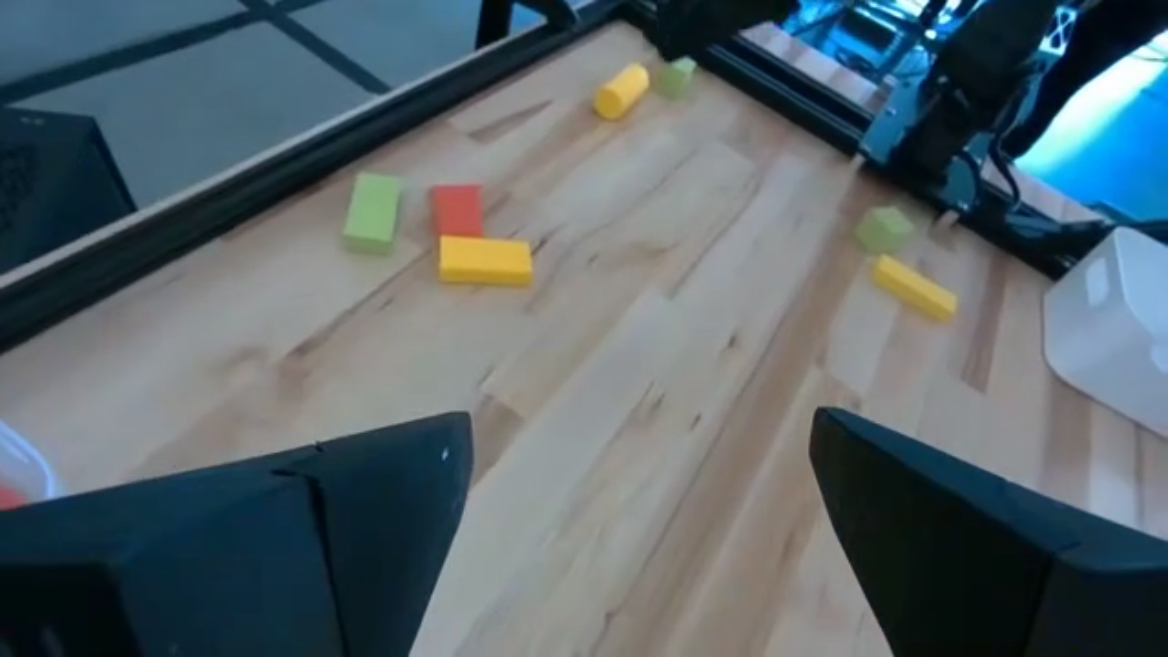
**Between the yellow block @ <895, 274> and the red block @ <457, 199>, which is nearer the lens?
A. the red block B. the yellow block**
A

